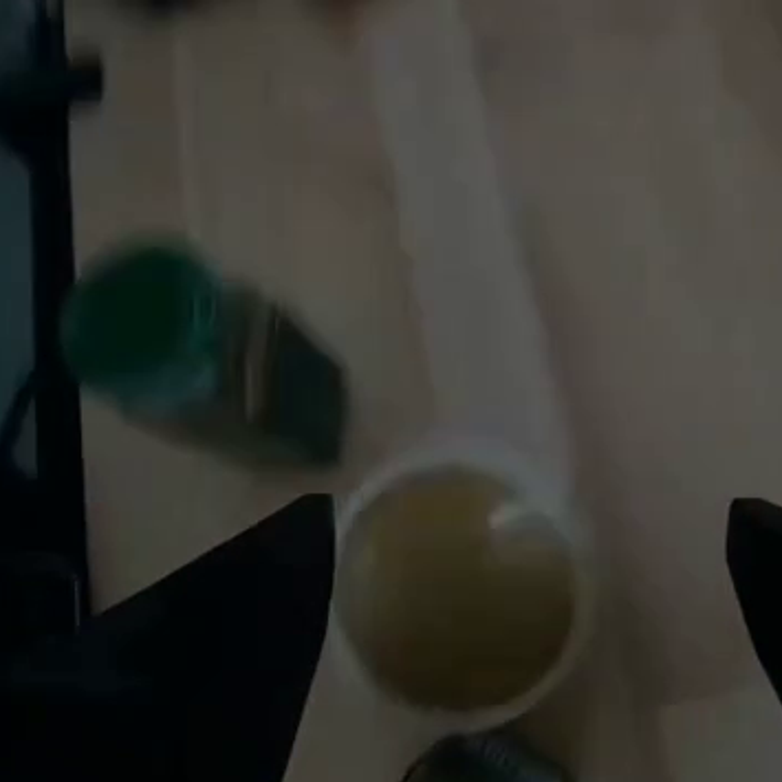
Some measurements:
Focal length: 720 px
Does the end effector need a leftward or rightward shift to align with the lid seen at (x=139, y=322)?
Left.
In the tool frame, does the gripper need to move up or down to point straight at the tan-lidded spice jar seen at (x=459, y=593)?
Down.
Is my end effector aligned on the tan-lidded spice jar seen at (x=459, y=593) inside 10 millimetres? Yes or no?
No.
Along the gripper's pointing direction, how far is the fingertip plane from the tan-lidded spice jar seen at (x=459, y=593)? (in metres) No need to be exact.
Approximately 0.03 metres.
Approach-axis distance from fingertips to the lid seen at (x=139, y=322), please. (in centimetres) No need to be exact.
Approximately 8 centimetres.
